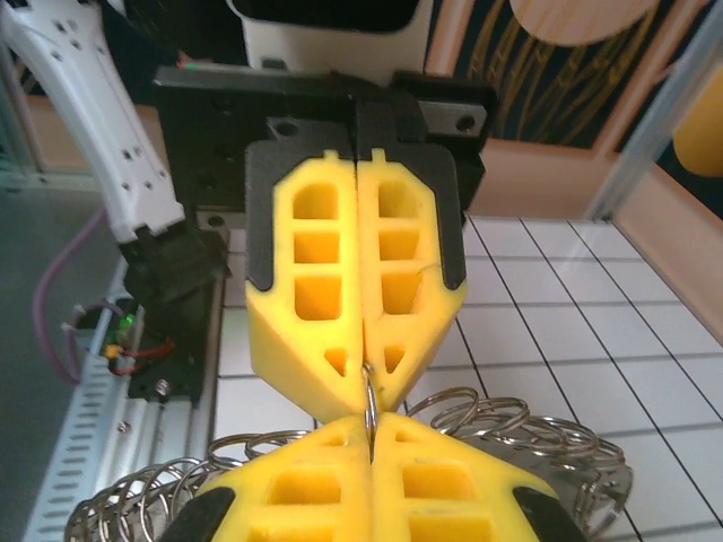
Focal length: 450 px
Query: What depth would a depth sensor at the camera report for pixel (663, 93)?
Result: Looks like 74.2 cm.
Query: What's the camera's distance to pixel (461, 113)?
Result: Pixel (461, 113) sits about 13.8 cm away.
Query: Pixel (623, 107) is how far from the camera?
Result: About 76.0 cm from the camera.
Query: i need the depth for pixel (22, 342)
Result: Close to 46.3 cm.
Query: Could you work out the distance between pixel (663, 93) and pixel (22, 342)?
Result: Estimated: 98.3 cm.
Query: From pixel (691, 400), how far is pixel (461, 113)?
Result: About 61.1 cm, straight-line.
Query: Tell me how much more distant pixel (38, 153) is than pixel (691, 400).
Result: Depth difference is 9.0 cm.
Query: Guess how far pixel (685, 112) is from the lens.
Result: Roughly 74.6 cm.
